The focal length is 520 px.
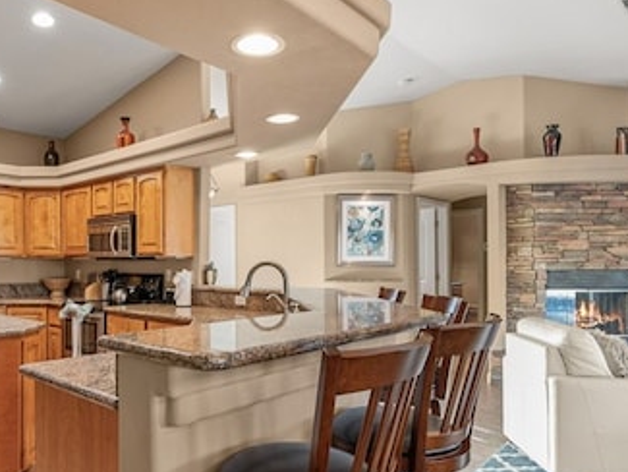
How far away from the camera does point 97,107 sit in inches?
225

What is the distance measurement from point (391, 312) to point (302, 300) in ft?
2.74

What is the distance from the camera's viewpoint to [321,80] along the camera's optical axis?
101 inches

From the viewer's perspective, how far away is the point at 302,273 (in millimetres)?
7044

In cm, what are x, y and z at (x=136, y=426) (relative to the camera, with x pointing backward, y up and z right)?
(-125, -49, -46)

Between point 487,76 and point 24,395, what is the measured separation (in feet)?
19.3

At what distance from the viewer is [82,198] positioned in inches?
217

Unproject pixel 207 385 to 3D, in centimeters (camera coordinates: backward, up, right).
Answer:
(-130, -39, -28)

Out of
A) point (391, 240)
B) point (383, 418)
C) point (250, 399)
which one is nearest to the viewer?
point (383, 418)

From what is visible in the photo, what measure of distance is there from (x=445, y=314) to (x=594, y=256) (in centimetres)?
436

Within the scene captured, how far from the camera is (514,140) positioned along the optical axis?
6.46m

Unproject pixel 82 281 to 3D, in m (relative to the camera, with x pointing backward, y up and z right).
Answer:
(-6.03, -0.56, -2.89)

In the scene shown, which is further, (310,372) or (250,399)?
(310,372)

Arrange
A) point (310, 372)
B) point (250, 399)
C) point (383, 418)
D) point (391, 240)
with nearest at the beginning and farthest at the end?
1. point (383, 418)
2. point (250, 399)
3. point (310, 372)
4. point (391, 240)

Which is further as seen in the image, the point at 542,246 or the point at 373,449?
the point at 542,246

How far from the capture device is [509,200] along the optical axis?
6.43 metres

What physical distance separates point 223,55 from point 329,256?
483cm

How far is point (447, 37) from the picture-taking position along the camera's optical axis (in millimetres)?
5365

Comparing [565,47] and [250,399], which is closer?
[250,399]

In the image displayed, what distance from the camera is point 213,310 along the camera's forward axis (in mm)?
4241

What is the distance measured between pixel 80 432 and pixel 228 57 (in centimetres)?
156

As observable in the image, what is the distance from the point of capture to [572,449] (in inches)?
129

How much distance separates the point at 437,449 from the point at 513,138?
540 centimetres
